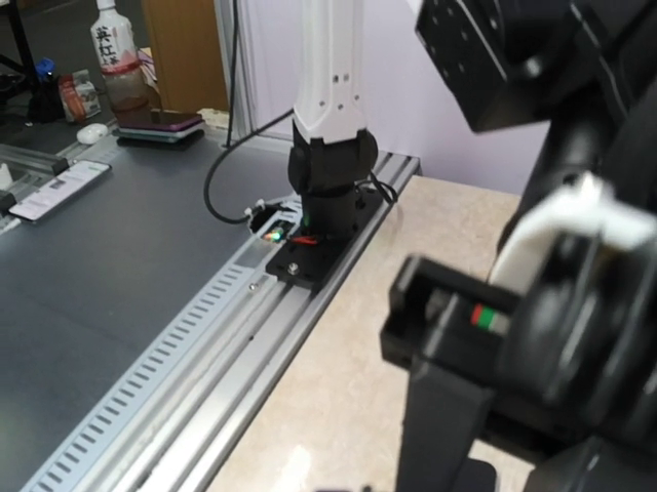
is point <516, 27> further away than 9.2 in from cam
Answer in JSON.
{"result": false}
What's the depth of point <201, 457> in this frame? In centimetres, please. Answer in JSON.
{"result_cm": 39.8}
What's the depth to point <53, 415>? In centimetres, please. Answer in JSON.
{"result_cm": 42.8}
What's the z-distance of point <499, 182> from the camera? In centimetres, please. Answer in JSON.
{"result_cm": 73.0}
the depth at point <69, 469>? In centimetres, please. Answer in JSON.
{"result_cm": 38.6}
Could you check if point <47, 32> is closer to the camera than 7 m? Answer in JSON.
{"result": true}
